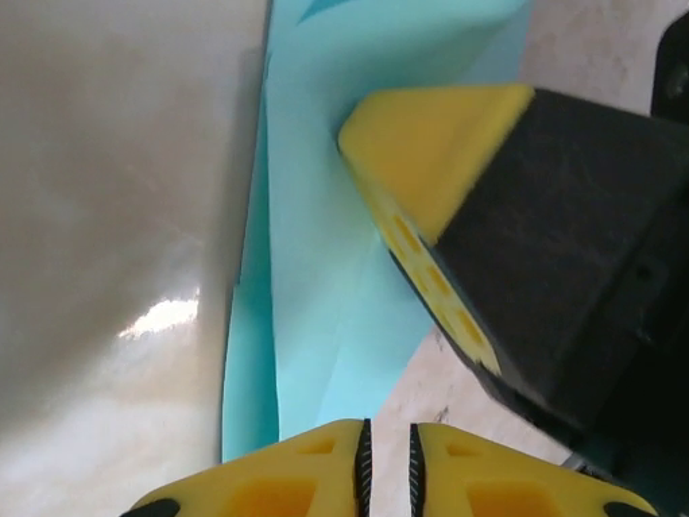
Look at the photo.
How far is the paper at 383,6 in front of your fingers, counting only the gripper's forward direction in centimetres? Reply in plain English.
Measured along the approach axis, the fingertips are short of the paper at 383,6 by 5.1 cm.
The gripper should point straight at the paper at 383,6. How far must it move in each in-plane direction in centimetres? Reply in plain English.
The end effector points straight at the paper at 383,6 after shifting 0.2 cm left and 7.0 cm up.
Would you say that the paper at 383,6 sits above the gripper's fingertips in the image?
Yes.
